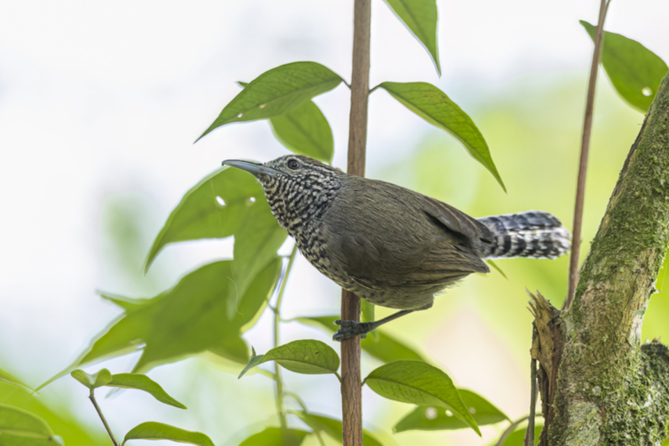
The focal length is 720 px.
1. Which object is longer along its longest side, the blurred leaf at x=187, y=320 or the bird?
The bird
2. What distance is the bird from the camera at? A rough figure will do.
0.31 m
